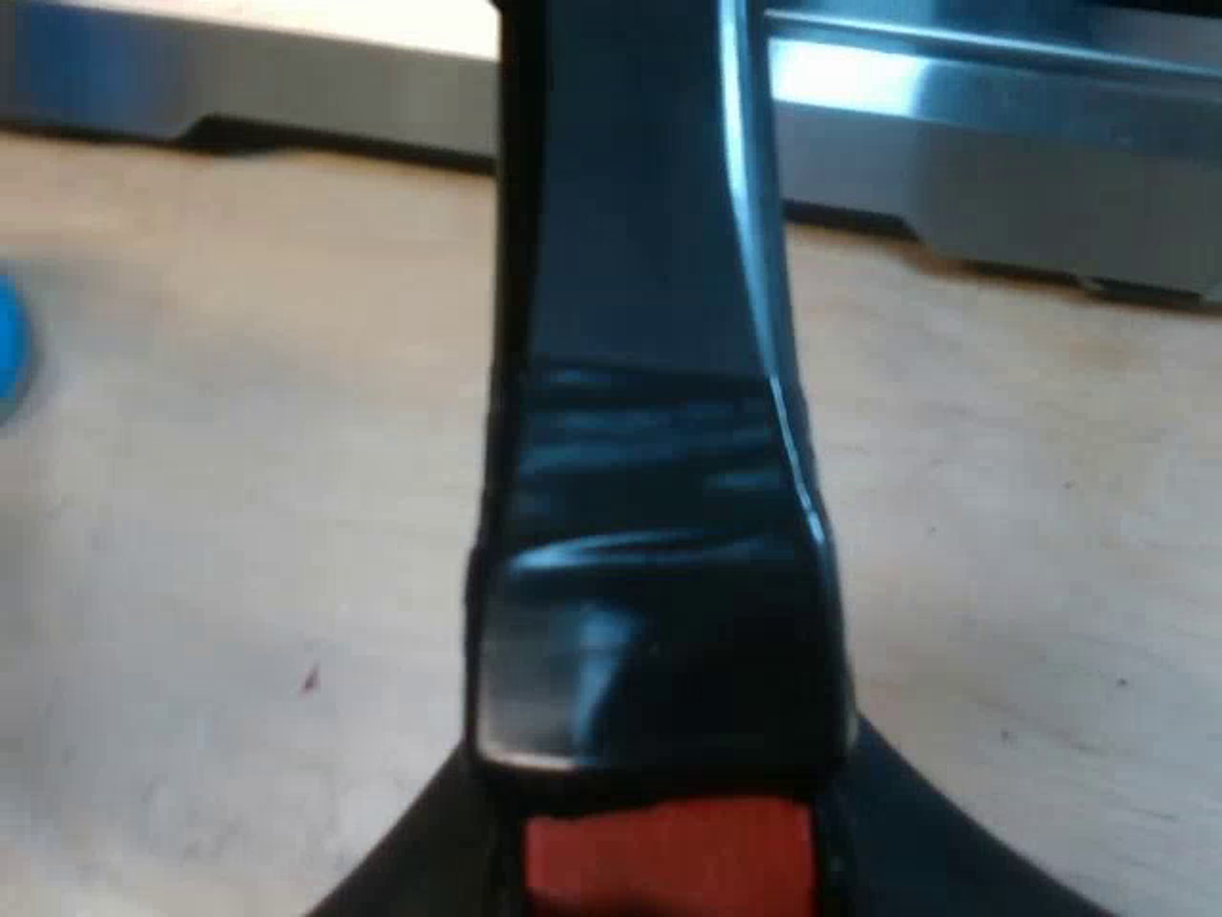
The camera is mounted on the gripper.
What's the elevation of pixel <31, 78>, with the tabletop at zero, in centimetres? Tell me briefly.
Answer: Pixel <31, 78> is 3.2 centimetres above the tabletop.
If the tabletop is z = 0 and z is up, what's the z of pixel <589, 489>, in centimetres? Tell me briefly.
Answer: Measured up from the tabletop, pixel <589, 489> is at 17.2 centimetres.
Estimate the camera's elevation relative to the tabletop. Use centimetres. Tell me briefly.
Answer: The camera is 24.9 centimetres above the tabletop.
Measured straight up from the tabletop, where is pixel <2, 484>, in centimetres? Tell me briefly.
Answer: Measured up from the tabletop, pixel <2, 484> is at 0.0 centimetres.
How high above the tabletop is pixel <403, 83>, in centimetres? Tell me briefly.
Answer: Measured up from the tabletop, pixel <403, 83> is at 4.5 centimetres.
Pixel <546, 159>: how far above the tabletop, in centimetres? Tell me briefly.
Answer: Pixel <546, 159> is 17.4 centimetres above the tabletop.
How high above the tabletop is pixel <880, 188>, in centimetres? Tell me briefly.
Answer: Relative to the tabletop, the height of pixel <880, 188> is 3.6 centimetres.
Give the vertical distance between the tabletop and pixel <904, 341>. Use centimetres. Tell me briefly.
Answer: Pixel <904, 341> is 0.0 centimetres above the tabletop.
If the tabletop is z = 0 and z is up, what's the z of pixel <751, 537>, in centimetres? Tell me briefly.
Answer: Measured up from the tabletop, pixel <751, 537> is at 17.2 centimetres.
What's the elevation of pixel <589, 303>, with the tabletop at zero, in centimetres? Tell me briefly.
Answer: Measured up from the tabletop, pixel <589, 303> is at 17.3 centimetres.
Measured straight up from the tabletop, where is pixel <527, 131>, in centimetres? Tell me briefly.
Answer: Measured up from the tabletop, pixel <527, 131> is at 17.3 centimetres.
